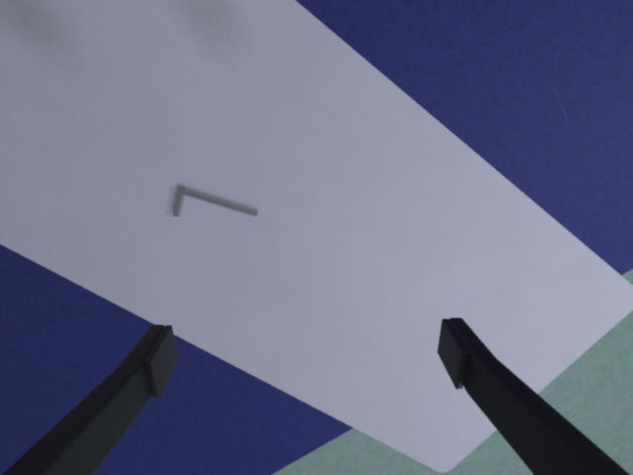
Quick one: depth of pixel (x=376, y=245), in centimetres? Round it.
30 cm.

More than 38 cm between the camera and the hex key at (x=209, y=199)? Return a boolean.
False

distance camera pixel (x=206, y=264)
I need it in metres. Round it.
0.30 m.

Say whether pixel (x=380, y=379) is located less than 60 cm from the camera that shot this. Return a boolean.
True

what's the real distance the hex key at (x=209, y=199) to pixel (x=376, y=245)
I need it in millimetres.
136 mm.

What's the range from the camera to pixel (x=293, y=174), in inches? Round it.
11 in.

